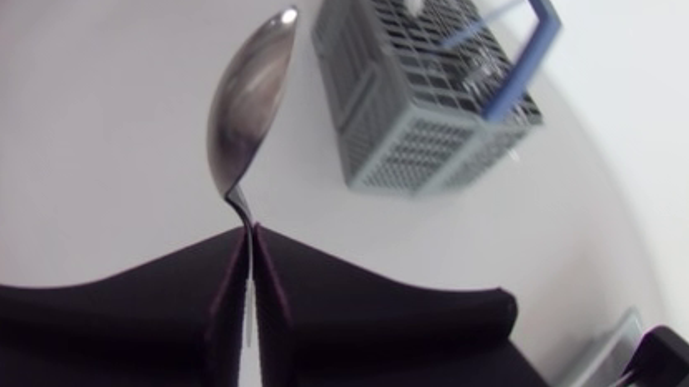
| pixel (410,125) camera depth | 25.8 cm. |
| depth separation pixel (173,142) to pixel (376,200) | 5.2 cm. |
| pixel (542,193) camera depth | 44.6 cm. |
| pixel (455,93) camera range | 25.6 cm. |
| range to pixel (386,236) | 32.6 cm. |
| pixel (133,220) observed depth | 24.7 cm. |
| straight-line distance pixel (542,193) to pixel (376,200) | 25.5 cm. |
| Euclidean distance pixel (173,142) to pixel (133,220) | 7.7 cm. |
